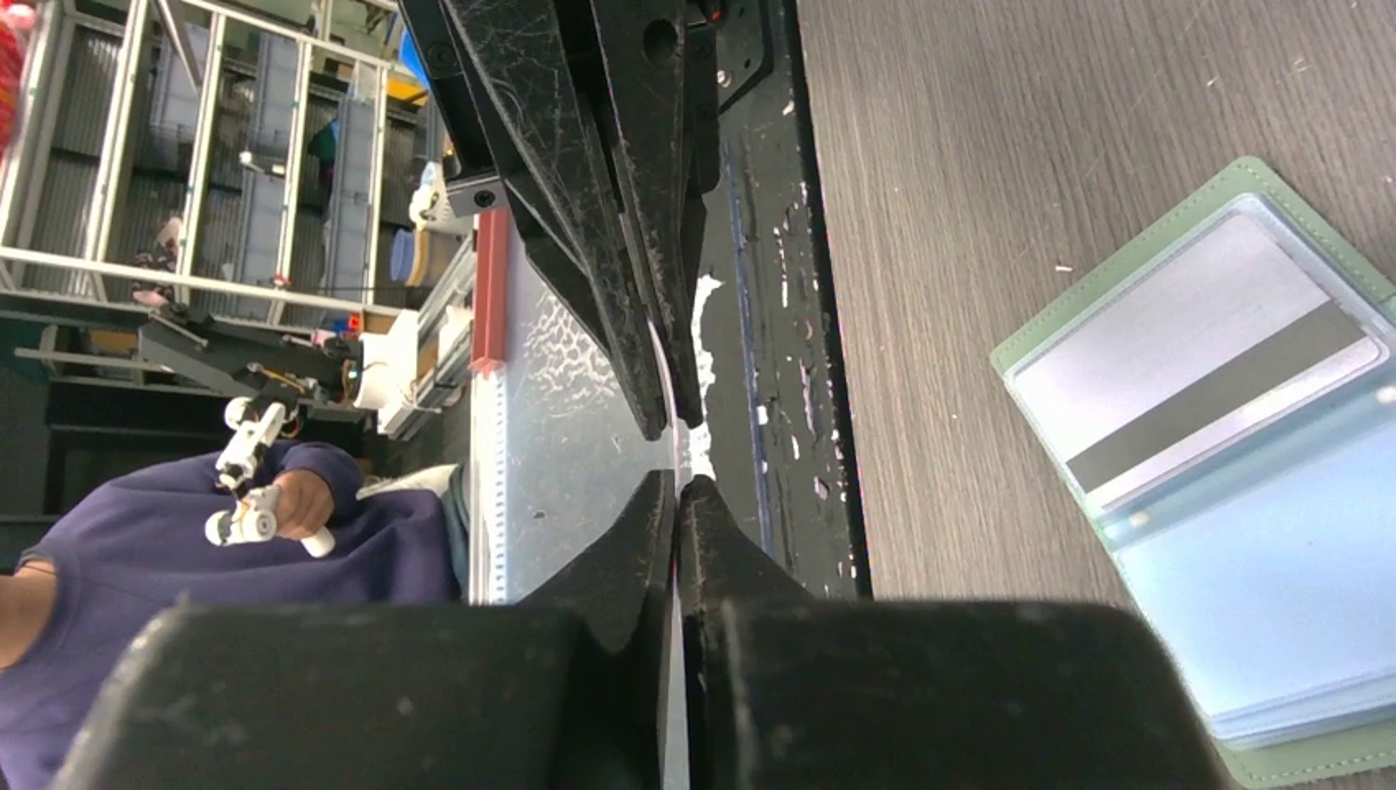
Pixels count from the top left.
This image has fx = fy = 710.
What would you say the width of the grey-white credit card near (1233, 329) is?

The grey-white credit card near (1233, 329): about 6cm.

